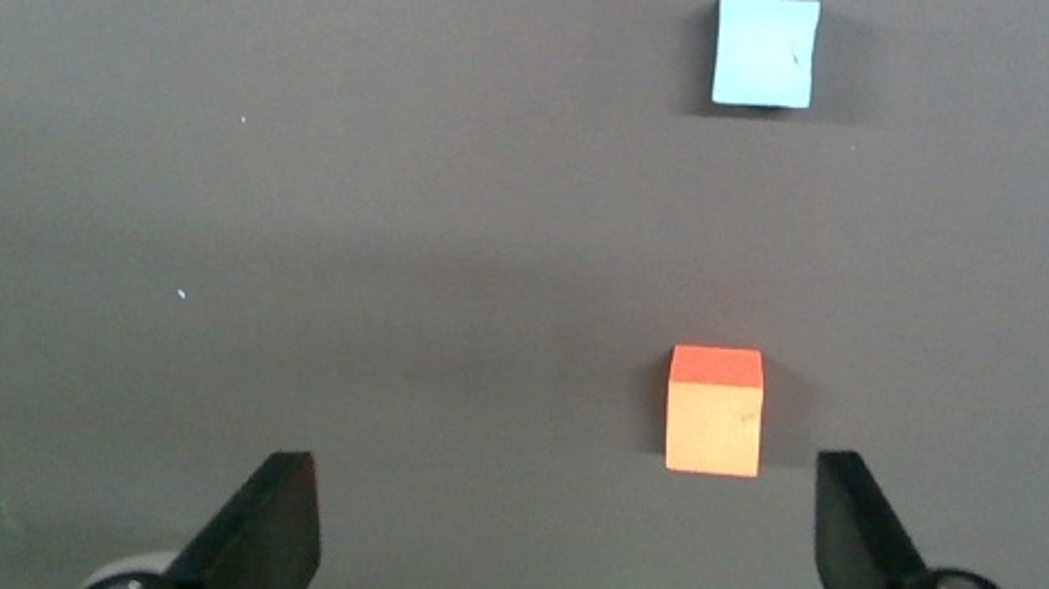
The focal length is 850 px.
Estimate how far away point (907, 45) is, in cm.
54.6
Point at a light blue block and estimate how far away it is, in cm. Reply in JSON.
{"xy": [764, 34], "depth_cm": 49.8}
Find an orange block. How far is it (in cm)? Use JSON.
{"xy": [715, 381], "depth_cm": 56.7}
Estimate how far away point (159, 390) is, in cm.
67.8
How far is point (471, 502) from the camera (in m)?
0.658
